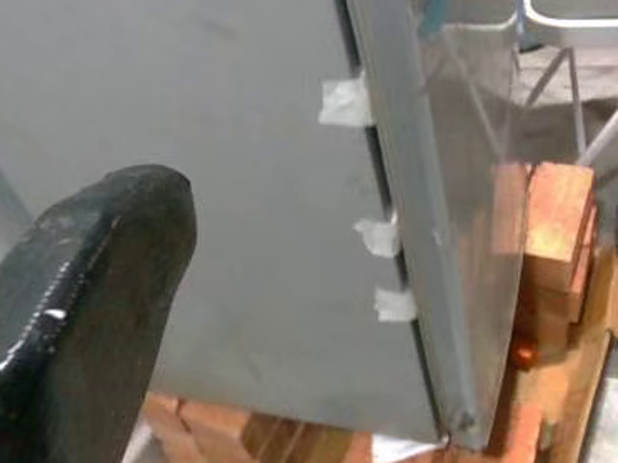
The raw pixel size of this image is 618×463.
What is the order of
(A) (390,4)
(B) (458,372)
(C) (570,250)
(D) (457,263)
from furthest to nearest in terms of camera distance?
1. (C) (570,250)
2. (B) (458,372)
3. (D) (457,263)
4. (A) (390,4)

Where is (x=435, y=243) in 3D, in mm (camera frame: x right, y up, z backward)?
(92, -9, -488)

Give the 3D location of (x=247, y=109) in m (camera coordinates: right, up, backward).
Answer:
(-0.041, 0.082, -0.455)

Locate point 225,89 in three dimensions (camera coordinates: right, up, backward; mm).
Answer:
(-55, 95, -450)

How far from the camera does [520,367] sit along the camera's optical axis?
0.96 metres

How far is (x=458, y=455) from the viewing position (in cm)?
82.9

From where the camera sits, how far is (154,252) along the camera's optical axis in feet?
0.28

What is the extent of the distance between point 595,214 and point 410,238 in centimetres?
60.7

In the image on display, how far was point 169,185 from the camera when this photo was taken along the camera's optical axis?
0.306 feet

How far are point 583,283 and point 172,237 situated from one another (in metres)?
0.92

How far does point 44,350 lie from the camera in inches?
2.48

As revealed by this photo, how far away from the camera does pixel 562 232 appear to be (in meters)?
0.89

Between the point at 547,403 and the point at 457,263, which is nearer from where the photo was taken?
the point at 457,263

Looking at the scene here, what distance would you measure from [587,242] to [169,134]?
681 millimetres

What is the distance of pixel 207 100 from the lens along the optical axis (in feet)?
1.52

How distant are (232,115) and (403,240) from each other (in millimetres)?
152

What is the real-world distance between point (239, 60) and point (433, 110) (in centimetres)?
12.8

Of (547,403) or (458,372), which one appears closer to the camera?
(458,372)

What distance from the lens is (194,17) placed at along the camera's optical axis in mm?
418

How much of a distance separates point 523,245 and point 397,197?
0.46 meters

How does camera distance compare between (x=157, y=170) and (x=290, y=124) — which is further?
(x=290, y=124)

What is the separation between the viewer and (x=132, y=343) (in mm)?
81

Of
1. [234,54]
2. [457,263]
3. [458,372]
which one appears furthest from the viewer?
[458,372]
